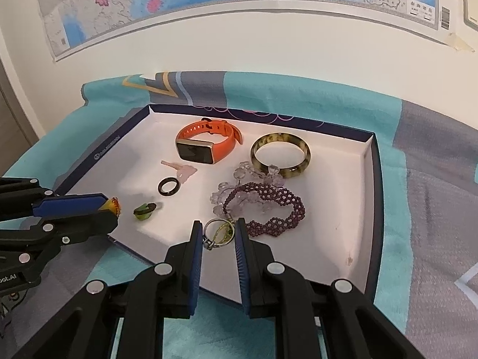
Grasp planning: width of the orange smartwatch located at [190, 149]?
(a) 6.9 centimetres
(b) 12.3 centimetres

(a) 6.9 centimetres

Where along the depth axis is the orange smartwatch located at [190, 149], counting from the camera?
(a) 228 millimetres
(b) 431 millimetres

(a) 228 millimetres

